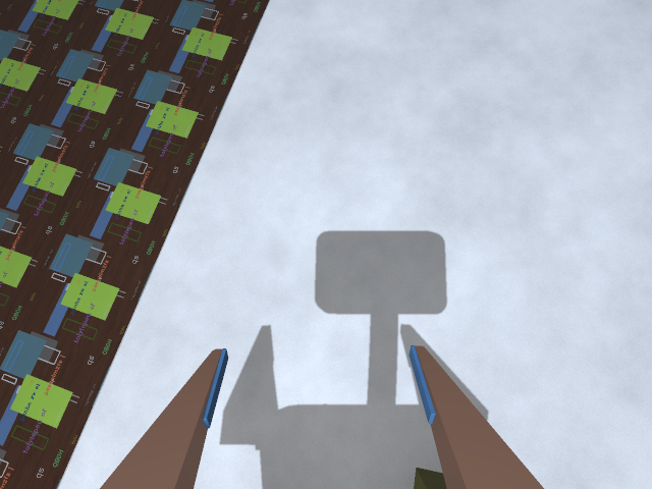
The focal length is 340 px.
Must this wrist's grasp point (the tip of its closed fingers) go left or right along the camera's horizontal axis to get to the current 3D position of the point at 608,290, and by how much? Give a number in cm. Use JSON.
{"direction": "right", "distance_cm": 18.2}

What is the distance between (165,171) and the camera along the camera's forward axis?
1.034m

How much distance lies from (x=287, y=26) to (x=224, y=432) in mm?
296

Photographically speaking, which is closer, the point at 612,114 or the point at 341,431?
the point at 341,431

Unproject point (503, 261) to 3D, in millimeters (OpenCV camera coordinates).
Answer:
(116, 11, 220)

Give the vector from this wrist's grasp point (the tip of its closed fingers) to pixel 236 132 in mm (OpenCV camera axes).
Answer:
(-63, -129, 103)

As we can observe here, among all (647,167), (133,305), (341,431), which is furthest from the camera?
(133,305)

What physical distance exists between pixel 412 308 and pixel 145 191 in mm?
1032

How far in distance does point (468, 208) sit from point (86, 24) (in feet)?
4.966

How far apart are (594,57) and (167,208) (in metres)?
1.018

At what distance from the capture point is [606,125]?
236 millimetres

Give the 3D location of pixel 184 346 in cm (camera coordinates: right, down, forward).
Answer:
(-9.1, 6.6, 21.7)

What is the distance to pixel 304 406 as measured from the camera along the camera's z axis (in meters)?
0.206

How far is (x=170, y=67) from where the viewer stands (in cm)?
111.3

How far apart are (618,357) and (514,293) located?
69mm

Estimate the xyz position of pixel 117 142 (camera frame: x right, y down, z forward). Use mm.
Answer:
(-661, -325, 1064)

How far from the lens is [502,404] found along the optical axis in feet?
0.662

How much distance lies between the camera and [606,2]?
0.257 meters

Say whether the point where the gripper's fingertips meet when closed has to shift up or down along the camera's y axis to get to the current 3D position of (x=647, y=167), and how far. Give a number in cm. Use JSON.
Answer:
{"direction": "up", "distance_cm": 9.9}

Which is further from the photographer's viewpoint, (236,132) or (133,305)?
(133,305)

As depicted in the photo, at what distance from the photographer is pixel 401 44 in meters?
0.258

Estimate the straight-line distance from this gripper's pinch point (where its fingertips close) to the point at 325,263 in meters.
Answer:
0.087

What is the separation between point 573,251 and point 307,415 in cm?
20.0

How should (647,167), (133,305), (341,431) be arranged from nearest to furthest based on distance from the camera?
(341,431)
(647,167)
(133,305)

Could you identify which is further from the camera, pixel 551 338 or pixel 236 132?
pixel 236 132

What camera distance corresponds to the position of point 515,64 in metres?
0.249

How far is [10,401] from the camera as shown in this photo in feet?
2.990
